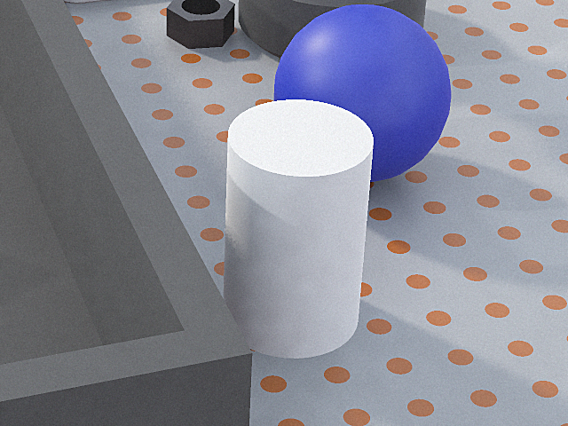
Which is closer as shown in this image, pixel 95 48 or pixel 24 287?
pixel 24 287

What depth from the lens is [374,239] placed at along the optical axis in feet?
2.007

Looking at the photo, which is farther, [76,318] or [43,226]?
[43,226]

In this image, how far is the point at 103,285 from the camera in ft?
1.753

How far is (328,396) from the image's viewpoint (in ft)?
1.769

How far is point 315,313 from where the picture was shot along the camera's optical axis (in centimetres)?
54.5

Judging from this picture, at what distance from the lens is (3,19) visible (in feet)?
2.072

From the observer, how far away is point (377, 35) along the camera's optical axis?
605 millimetres

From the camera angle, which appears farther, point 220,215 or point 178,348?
point 220,215

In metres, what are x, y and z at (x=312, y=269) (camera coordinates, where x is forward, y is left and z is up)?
(0.534, -0.009, -0.018)

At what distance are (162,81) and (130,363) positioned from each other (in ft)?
0.930

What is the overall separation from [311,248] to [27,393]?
0.136m

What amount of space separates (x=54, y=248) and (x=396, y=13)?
150mm

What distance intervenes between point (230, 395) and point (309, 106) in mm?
136

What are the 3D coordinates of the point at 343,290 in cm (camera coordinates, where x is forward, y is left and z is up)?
(54.6, -1.9, -2.5)

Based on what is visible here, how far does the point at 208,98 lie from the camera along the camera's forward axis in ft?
2.260

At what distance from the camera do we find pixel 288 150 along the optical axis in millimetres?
526
